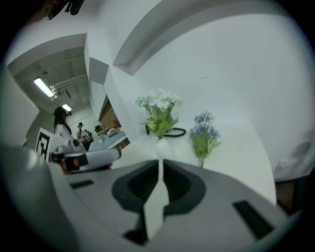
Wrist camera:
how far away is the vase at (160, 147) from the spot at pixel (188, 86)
15.1 inches.
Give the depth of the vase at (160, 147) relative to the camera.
9.4 inches.
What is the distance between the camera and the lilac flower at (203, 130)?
9.8 inches.
